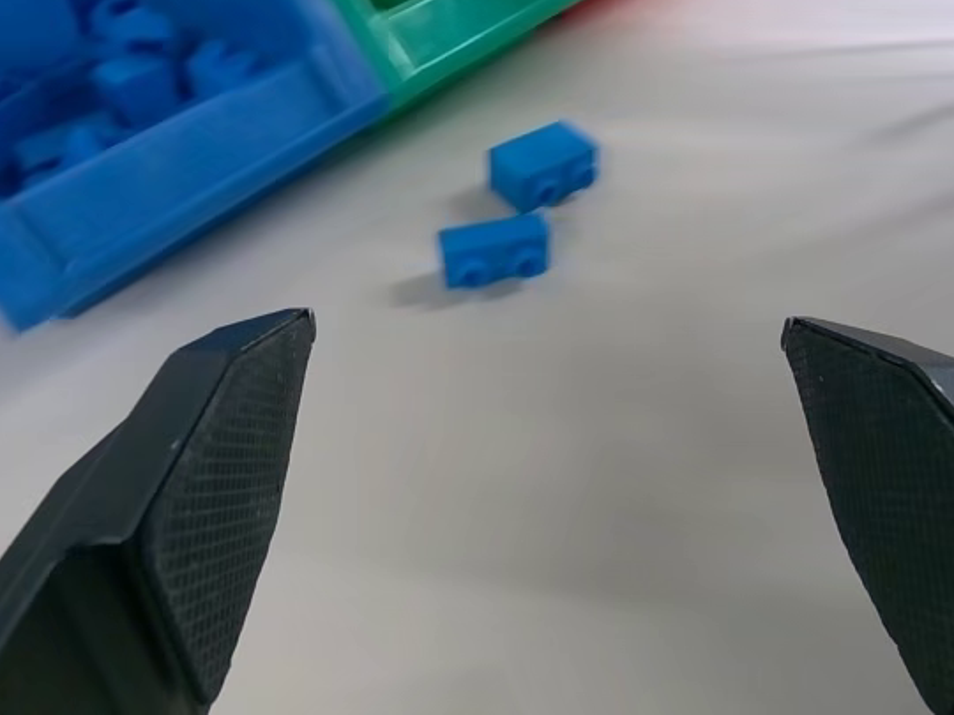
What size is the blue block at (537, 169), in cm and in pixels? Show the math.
True size ≈ 3.7 cm
Edge pixels: (491, 188), (596, 146)
Size in the image = √((596 - 491)² + (188 - 146)²) = 113 px
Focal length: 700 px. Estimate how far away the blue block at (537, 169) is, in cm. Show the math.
Distance from the camera = focal length × true size / size in the image = 700 × 3.7 / 113 = 22.9 cm
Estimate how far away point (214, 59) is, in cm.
23.6
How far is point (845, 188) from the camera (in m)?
0.227
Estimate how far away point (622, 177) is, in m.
0.238
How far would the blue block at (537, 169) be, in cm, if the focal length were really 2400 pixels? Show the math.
Distance from the camera = focal length × true size / size in the image = 2400 × 3.7 / 113 = 78.6 cm
